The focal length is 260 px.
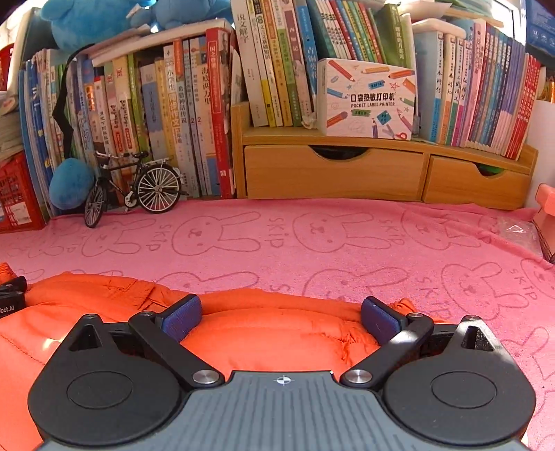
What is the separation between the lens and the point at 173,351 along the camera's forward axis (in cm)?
6.6

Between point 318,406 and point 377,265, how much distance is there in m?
0.20

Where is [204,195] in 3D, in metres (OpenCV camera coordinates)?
(-0.115, -0.064, 0.365)

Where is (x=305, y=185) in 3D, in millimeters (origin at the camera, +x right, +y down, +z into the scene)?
(27, -65, 309)

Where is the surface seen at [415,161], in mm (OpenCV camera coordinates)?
(168, -98, 291)

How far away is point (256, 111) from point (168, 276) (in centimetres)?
24.6

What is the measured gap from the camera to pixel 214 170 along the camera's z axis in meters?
0.34

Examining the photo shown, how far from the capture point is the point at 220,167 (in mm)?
306

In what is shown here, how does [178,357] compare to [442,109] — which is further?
[442,109]

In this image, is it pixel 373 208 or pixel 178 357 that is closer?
pixel 178 357

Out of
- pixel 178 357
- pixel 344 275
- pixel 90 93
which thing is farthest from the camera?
pixel 90 93

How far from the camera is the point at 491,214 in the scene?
29.7cm

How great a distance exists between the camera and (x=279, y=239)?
0.26m

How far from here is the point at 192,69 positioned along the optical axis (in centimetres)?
26.5

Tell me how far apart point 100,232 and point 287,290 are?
26.1 cm

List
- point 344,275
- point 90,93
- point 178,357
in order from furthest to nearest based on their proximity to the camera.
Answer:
point 90,93
point 344,275
point 178,357

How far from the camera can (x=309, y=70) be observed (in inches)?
11.56

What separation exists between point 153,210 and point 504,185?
1.708 ft

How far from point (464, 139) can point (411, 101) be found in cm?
12.2

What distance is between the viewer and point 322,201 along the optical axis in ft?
1.04

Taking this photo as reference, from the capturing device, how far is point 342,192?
1.028ft

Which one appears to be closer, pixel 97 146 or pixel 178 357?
pixel 178 357

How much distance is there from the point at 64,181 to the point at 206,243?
240 mm
